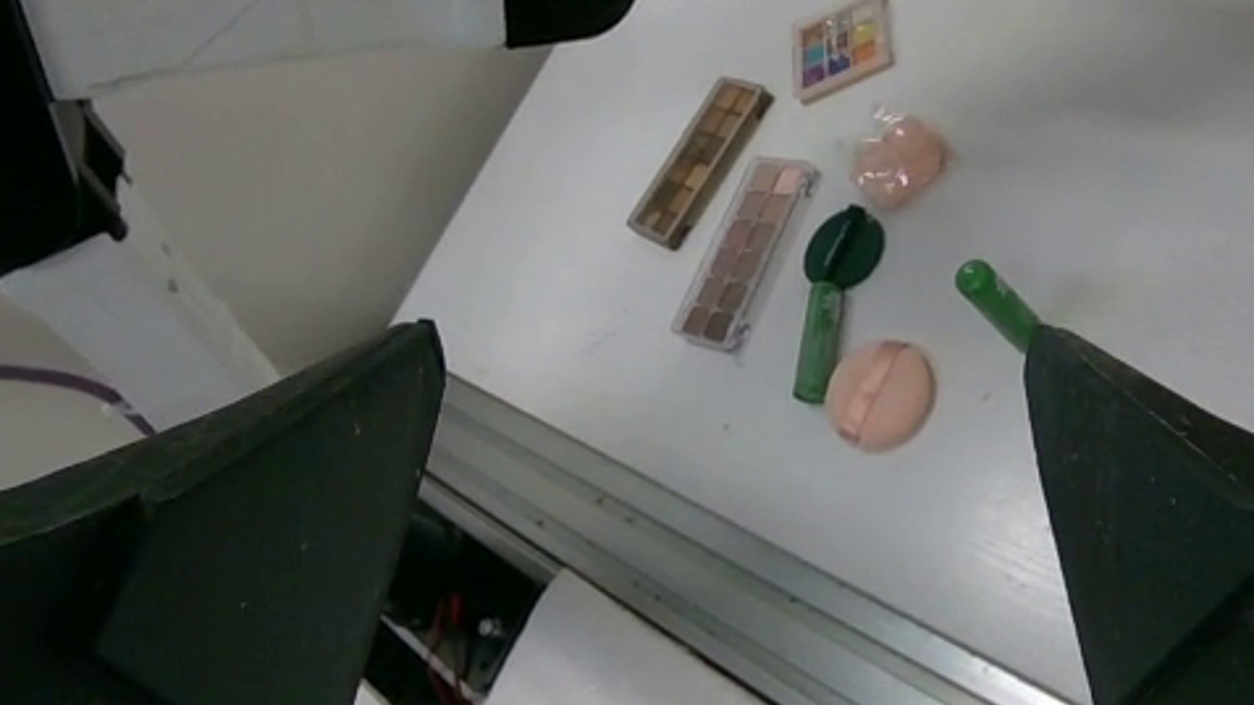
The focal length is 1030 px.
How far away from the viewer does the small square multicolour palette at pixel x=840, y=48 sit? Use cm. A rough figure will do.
70 cm

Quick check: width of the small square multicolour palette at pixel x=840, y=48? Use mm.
71 mm

